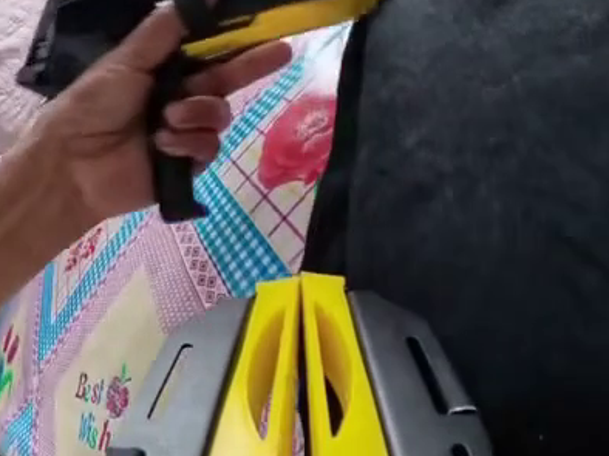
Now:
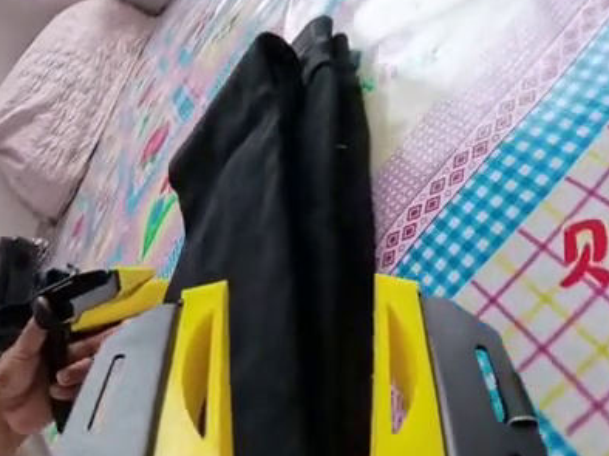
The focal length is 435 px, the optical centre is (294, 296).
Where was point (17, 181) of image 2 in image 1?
out of view
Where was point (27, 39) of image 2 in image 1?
out of view
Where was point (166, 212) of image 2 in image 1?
hidden
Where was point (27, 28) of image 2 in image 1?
out of view
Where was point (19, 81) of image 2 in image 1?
out of view
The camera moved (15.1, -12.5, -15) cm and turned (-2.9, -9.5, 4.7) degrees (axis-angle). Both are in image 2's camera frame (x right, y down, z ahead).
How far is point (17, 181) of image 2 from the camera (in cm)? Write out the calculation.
In image 1: out of view, so can't triangulate
Depth by eye ≈ 177.3 cm
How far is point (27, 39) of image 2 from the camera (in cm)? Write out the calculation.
In image 1: out of view, so can't triangulate
Depth by eye ≈ 194.6 cm
